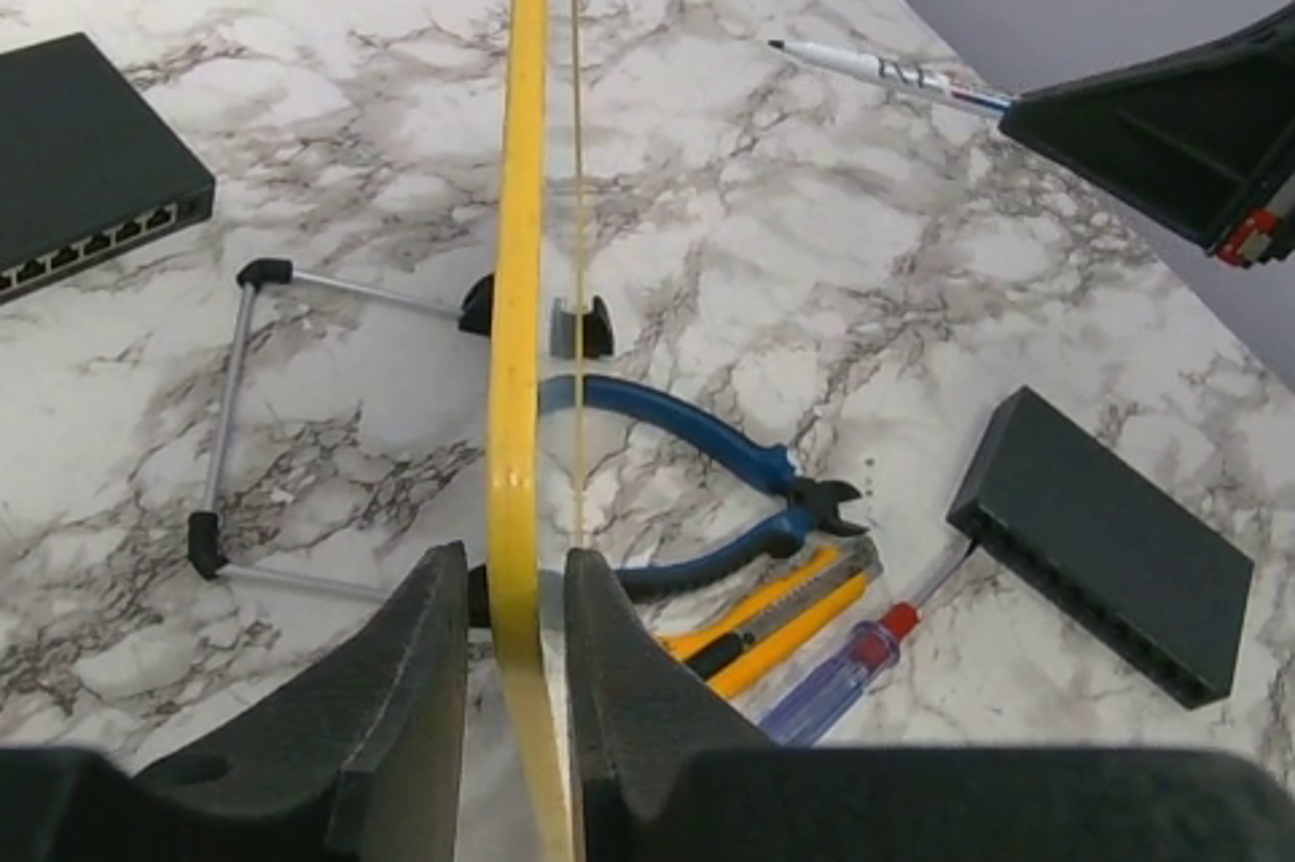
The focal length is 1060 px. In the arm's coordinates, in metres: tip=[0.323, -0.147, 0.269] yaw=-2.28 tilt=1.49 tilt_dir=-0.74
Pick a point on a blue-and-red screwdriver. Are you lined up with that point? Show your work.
Blue-and-red screwdriver: pixel (828, 694)
Where the gripper would land, going straight down: (517, 573)
Error right in the image ≈ 0.206 m
Error up in the image ≈ 0.096 m (measured parallel to the ground, though from here the point appears below the landing spot)
Image right, in the arm's axes = (cos(yaw), sin(yaw)) = (cos(-2.28), sin(-2.28)) = (-0.651, -0.759)
Image up, in the arm's axes = (-sin(yaw), cos(yaw)) = (0.759, -0.651)
Move = error right × image right + error up × image up = 0.206 × (-0.651, -0.759) + 0.096 × (0.759, -0.651) = (-0.061, -0.219) m
New position = tip + move = (0.323, -0.147) + (-0.061, -0.219) = (0.262, -0.366) m
Distance to move = √((-0.061)² + (-0.219)²) = 0.227 m
Lined up (within 0.02 m)? 0.227 ≥ 0.02, so no
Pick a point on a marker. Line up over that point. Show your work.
Marker: pixel (947, 92)
Where the gripper would land, going straight down: (517, 573)
Error right in the image ≈ 0.178 m
Error up in the image ≈ 0.258 m
Image right, in the arm's axes = (cos(yaw), sin(yaw)) = (cos(-2.28), sin(-2.28)) = (-0.651, -0.759)
Image up, in the arm's axes = (-sin(yaw), cos(yaw)) = (0.759, -0.651)
Move = error right × image right + error up × image up = 0.178 × (-0.651, -0.759) + 0.258 × (0.759, -0.651) = (0.080, -0.303) m
New position = tip + move = (0.323, -0.147) + (0.080, -0.303) = (0.403, -0.450) m
Distance to move = √(0.080² + (-0.303)²) = 0.313 m
Already lined up (within 0.02 m)? 0.313 ≥ 0.02, so no
